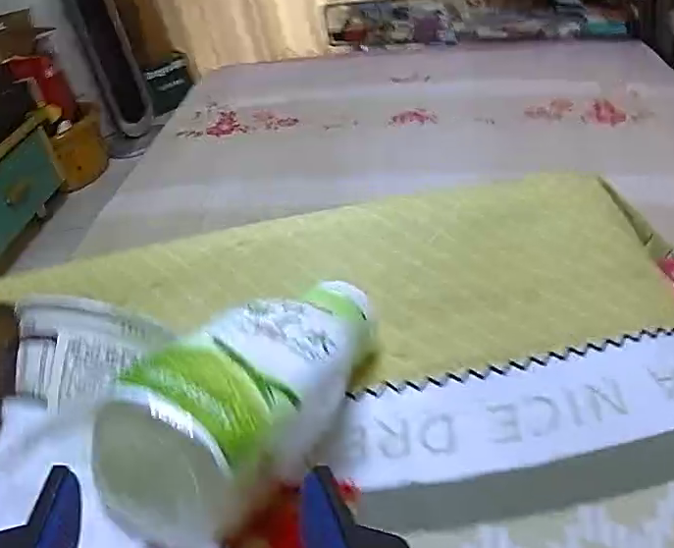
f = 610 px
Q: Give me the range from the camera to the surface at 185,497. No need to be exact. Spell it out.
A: one hundred fifty-seven millimetres
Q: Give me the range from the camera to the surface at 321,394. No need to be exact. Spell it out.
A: two hundred nine millimetres
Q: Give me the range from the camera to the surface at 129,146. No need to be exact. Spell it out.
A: two thousand two hundred fifty-one millimetres
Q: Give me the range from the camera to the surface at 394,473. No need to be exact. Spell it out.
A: two hundred forty-one millimetres
